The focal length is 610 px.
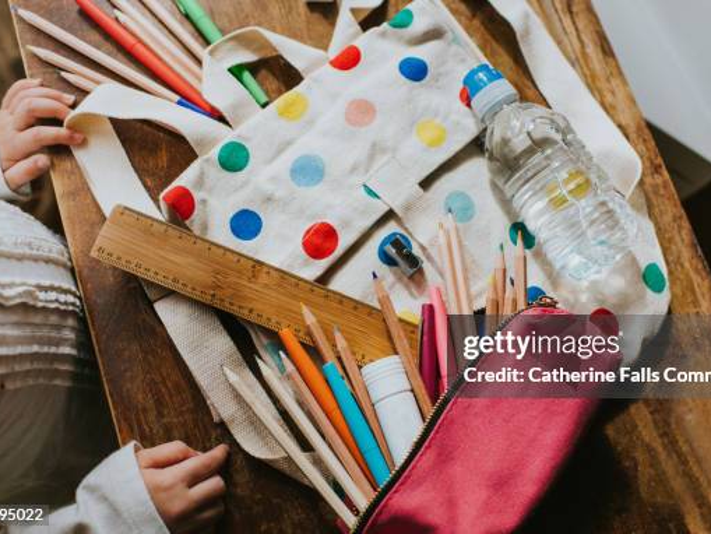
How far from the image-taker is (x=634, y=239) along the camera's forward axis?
0.52 meters

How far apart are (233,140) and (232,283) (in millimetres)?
122

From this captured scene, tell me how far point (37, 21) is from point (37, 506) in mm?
443

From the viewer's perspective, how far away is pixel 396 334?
1.58ft

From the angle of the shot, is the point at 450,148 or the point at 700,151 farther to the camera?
the point at 700,151

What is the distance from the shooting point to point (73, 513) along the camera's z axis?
0.49 m

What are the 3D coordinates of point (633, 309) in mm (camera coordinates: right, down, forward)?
(235, 36, 508)

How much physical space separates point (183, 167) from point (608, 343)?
0.38m

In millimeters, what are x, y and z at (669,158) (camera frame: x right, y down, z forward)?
(406, -140, 776)

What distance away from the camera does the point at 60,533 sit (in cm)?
48

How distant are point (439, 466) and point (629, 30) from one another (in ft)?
2.09

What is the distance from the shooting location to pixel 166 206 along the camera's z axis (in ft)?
1.65

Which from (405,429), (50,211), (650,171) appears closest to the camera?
(405,429)

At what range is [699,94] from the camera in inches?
28.7

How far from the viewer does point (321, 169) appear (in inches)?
20.5

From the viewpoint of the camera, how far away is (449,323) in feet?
1.60

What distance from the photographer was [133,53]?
1.83 feet

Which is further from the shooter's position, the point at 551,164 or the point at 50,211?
the point at 50,211

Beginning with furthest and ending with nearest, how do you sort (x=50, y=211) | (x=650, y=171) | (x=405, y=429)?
(x=50, y=211) → (x=650, y=171) → (x=405, y=429)

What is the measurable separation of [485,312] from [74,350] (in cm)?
39

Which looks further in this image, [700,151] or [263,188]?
[700,151]

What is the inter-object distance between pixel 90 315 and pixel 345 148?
0.84ft

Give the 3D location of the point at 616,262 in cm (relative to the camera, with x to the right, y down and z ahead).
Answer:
(22, 0, 51)
